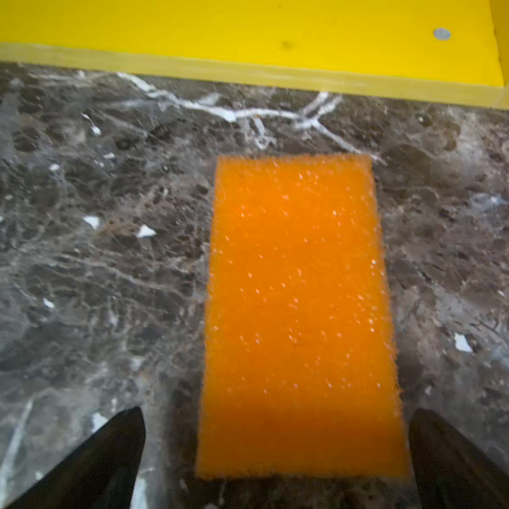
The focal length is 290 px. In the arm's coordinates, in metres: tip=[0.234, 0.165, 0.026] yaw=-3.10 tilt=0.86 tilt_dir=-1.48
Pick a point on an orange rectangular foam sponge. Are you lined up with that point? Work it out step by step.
Orange rectangular foam sponge: pixel (308, 234)
Going straight down, the gripper lands at: (274, 421)
Offset right in the image: about 0.016 m
Offset up in the image: about 0.066 m
Image right, in the arm's axes = (cos(yaw), sin(yaw)) = (cos(-3.10), sin(-3.10)) = (-0.999, -0.042)
Image up, in the arm's axes = (-sin(yaw), cos(yaw)) = (0.042, -0.999)
Move = offset right * image right + offset up * image up = 0.016 * (-0.999, -0.042) + 0.066 * (0.042, -0.999) = (-0.013, -0.067) m
New position = tip + move = (0.234, 0.165) + (-0.013, -0.067) = (0.221, 0.098) m
Distance to move = sqrt((-0.013)^2 + (-0.067)^2) = 0.068 m
Lined up (within 0.02 m)? 0.068 >= 0.02, so no
